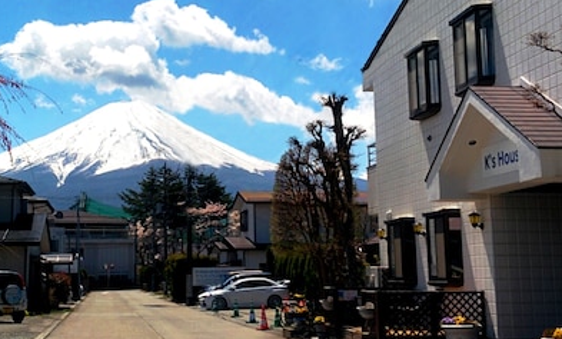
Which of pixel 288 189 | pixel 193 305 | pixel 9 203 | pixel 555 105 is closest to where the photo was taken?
pixel 555 105

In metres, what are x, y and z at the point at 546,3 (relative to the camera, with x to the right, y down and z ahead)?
(4.53, -2.83, 14.36)

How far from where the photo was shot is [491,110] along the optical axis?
1369 cm

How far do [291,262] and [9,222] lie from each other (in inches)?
579

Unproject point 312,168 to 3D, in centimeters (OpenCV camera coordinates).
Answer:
(87, -4, 2335)

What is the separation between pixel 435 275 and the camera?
18554 millimetres

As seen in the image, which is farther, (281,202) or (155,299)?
(155,299)

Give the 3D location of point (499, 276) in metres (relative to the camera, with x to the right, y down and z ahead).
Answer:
(3.96, 1.94, 15.45)

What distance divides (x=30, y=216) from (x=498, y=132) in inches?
1165

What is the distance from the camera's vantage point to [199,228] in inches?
3140

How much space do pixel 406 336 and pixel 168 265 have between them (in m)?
43.7

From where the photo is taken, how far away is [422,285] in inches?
773

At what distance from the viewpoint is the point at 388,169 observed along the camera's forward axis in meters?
22.1

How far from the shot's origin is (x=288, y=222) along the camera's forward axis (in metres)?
42.7

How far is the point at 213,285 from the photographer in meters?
47.1

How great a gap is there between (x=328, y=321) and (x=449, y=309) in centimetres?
545

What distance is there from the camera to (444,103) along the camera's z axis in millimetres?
18217

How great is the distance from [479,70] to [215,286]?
2992 cm

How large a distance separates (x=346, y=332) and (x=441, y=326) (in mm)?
3537

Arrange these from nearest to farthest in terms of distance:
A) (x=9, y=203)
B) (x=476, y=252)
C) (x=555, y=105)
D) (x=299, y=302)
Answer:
(x=555, y=105) < (x=476, y=252) < (x=299, y=302) < (x=9, y=203)

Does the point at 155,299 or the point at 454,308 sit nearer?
the point at 454,308

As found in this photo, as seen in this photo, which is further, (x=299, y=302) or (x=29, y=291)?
(x=29, y=291)

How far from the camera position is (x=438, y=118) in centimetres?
1851
